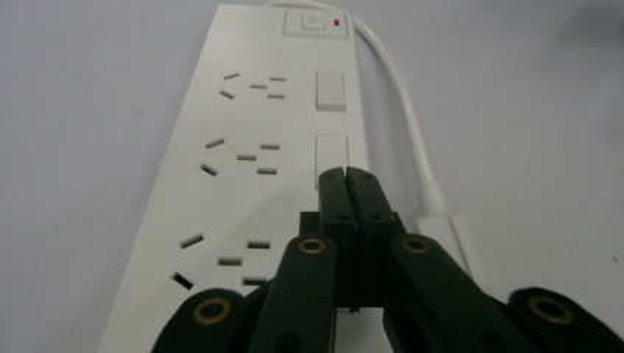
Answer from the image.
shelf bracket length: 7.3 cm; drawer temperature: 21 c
Compute the norm of the vector from the main button at (315, 24) to the spot at (381, 302). Measure in centimeters. Return JSON. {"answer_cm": 16.2}
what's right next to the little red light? a switch with a circle on it
Tell me which of the spot at (420, 271) and the spot at (172, 150) is more distant from the lens. Return JSON. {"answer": "spot at (172, 150)"}
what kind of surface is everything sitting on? it's a plain, pale grey or white surface.
i need the depth for the main button at (315, 24)
Measure in centimeters. Return JSON. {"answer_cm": 18.6}
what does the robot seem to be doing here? probably pressing a switch
The strip at (243, 125) is how far from the camera, in centimeters? Return JSON. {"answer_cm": 14.2}
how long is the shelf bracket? the shelf bracket is 7.3 cm long.
